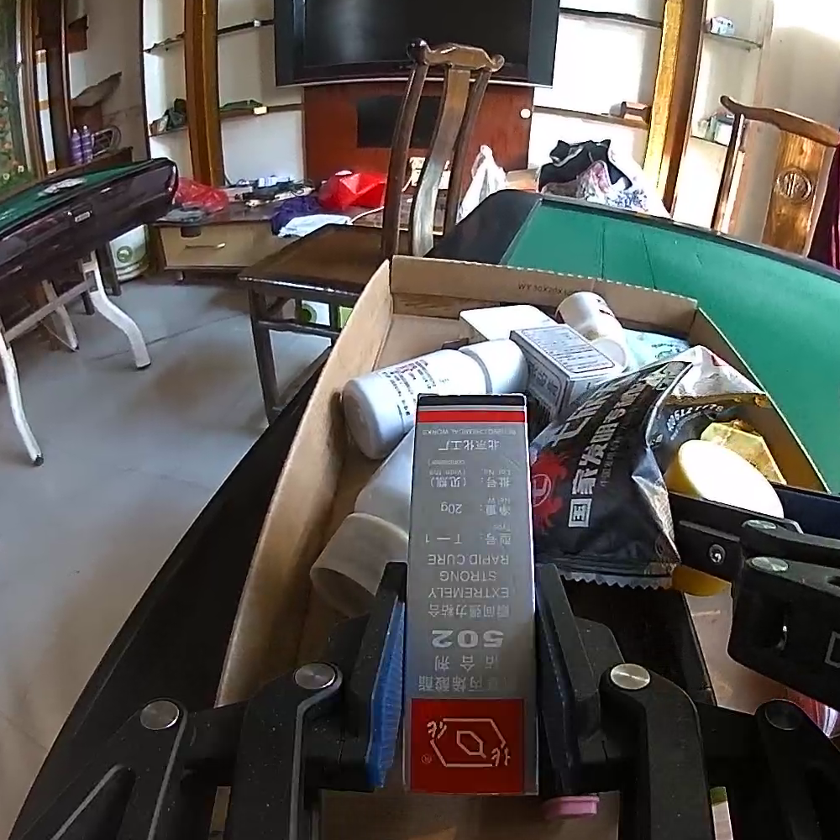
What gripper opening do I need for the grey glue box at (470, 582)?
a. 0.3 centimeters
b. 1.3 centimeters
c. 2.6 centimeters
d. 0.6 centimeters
c
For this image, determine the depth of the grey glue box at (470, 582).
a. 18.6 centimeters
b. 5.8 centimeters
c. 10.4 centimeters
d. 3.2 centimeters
c
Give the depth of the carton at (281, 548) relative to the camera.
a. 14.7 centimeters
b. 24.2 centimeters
a
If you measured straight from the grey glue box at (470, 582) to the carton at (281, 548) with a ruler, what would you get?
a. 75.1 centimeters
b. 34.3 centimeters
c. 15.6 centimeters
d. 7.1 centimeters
d
